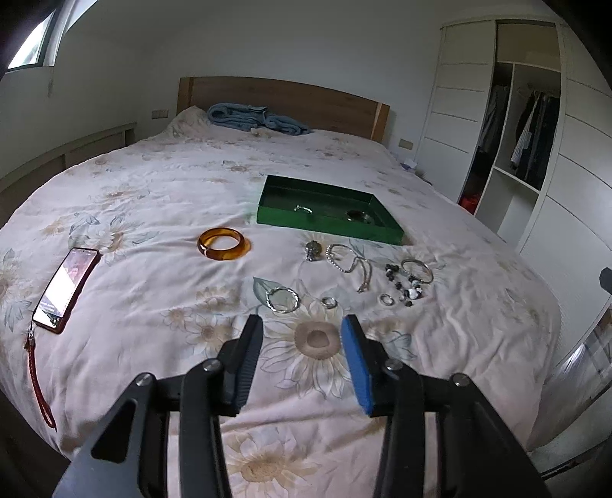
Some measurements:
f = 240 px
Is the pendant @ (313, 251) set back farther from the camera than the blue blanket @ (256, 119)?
No

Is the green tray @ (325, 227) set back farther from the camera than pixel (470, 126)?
No

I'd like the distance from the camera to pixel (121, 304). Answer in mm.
222 mm

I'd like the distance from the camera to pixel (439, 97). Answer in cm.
164.7 cm

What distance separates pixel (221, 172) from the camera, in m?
0.645 m

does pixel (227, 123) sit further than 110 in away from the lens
No

